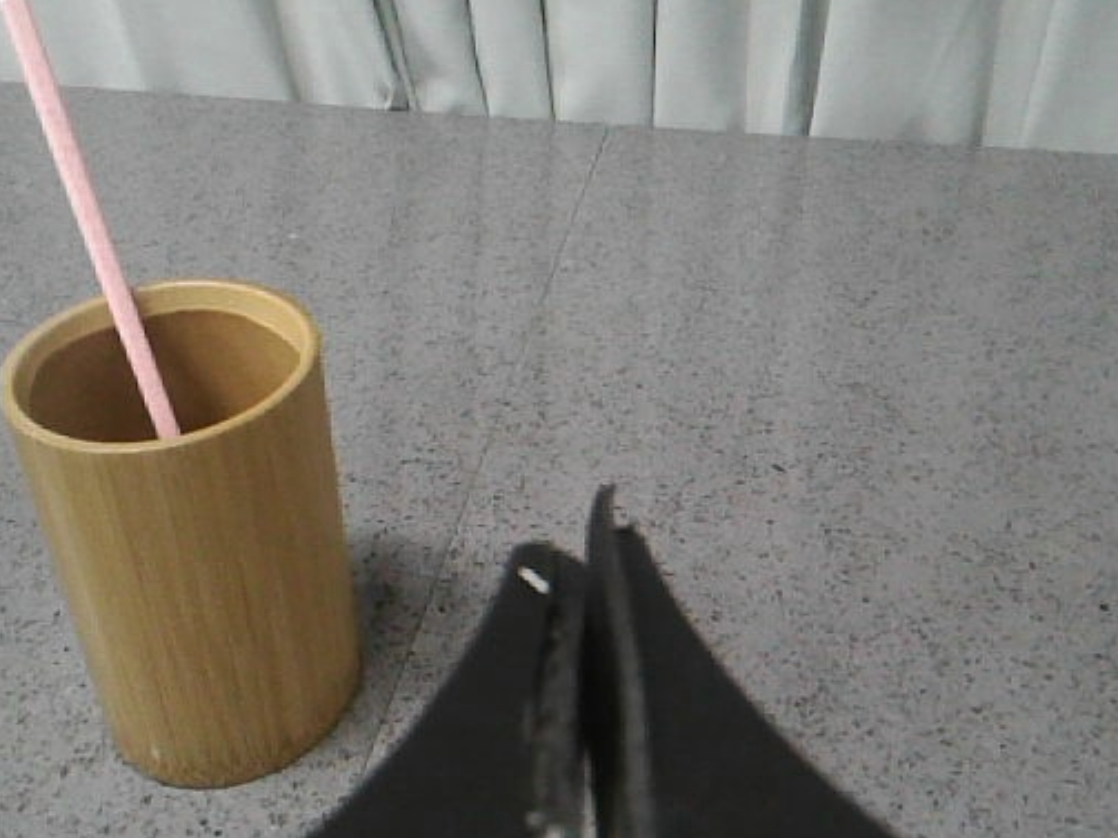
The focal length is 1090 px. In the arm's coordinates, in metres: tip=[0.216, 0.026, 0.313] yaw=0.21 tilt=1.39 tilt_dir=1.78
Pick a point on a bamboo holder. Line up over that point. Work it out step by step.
Bamboo holder: pixel (198, 550)
Where the gripper would land: below the image
Offset right in the image ≈ -0.100 m
Offset up in the image ≈ 0.129 m
Image right, in the arm's axes = (cos(yaw), sin(yaw)) = (cos(0.21), sin(0.21)) = (0.978, 0.208)
Image up, in the arm's axes = (-sin(yaw), cos(yaw)) = (-0.208, 0.978)
Move = offset right × image right + offset up × image up = -0.100 × (0.978, 0.208) + 0.129 × (-0.208, 0.978) = (-0.125, 0.105) m
Goal = tip + move = (0.216, 0.026) + (-0.125, 0.105) = (0.091, 0.131) m
Distance to move = √((-0.125)² + 0.105²) = 0.163 m
Lined up already (within 0.02 m)? 0.163 ≥ 0.02, so no
